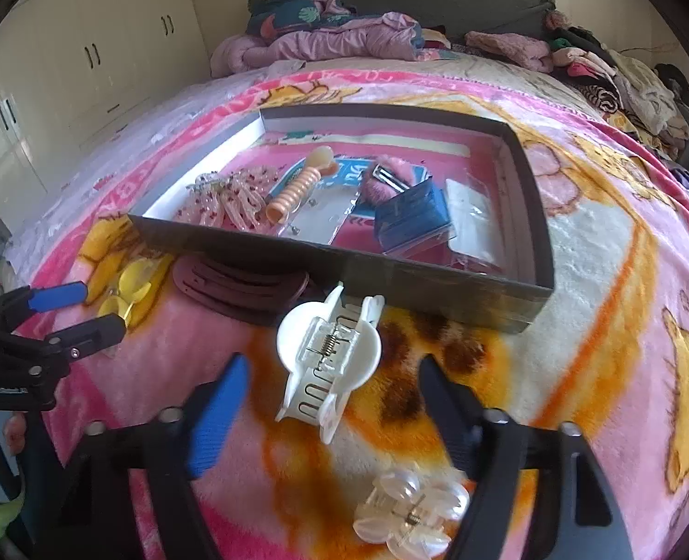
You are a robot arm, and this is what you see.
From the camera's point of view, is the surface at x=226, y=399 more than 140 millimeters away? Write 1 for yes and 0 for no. 0
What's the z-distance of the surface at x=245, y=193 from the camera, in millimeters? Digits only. 198
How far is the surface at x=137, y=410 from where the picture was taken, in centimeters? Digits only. 12.6
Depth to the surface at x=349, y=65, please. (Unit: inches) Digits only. 31.9
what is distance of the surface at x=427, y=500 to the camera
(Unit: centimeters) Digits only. 7.7
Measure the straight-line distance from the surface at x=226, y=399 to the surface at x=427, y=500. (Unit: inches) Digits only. 3.2
